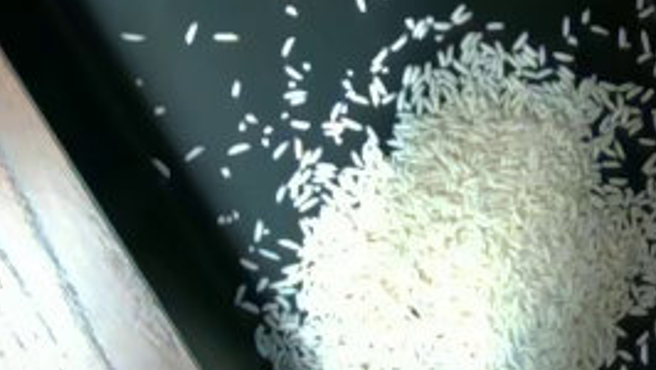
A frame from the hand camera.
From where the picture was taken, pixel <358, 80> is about 25 cm away.
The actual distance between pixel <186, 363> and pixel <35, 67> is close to 10 cm.
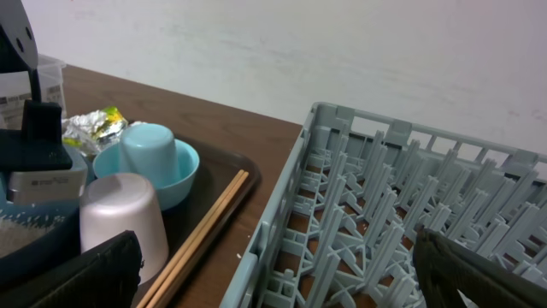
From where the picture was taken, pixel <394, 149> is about 44 cm away.
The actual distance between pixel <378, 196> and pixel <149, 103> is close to 50 cm.
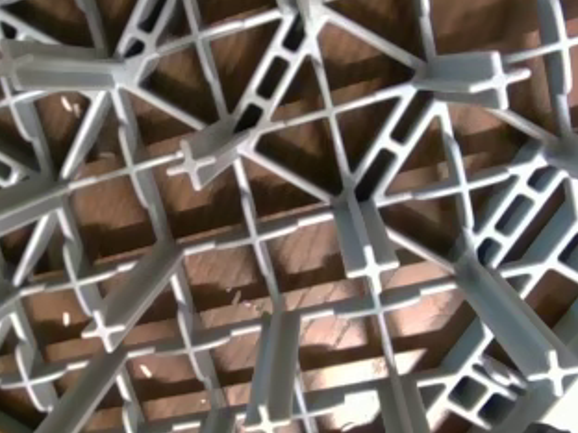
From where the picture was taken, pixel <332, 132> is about 23 cm away.
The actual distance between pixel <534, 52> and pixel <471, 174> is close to 5 cm.
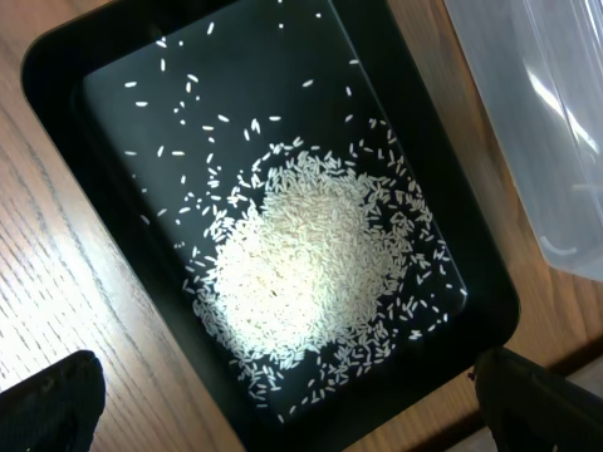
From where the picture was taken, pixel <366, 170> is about 26 cm away.
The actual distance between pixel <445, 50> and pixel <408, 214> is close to 11 cm.
